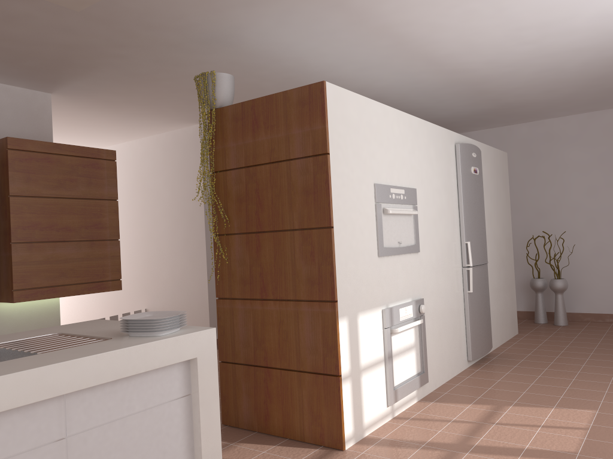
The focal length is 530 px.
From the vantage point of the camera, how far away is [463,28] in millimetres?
3550

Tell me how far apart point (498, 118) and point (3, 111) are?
5197 mm

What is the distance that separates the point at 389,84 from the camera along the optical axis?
15.6 ft

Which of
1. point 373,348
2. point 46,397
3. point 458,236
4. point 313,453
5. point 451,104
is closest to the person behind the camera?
point 46,397

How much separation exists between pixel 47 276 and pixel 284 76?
242 cm

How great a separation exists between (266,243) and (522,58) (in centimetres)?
266

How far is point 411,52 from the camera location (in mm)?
3959

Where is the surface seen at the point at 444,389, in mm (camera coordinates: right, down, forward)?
(1006, 1168, 3872)

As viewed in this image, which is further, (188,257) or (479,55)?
(188,257)

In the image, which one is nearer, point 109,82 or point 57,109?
point 109,82

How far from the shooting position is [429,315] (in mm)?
3868

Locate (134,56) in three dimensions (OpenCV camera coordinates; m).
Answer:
(-1.21, -1.22, 3.74)

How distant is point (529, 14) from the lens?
3.36m

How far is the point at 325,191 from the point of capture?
288 centimetres

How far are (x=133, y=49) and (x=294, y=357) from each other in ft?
7.62

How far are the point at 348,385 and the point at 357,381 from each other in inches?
3.9

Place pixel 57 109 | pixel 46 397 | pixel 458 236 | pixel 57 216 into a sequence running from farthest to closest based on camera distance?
pixel 57 109 → pixel 458 236 → pixel 57 216 → pixel 46 397

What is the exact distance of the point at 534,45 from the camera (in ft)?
12.9

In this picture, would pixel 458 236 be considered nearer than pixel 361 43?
No

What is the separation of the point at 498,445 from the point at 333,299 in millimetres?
1158

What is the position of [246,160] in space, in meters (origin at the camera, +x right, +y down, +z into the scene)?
(-0.36, -0.42, 3.21)

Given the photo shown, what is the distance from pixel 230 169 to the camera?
10.8 ft

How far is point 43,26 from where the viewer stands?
3.17 metres
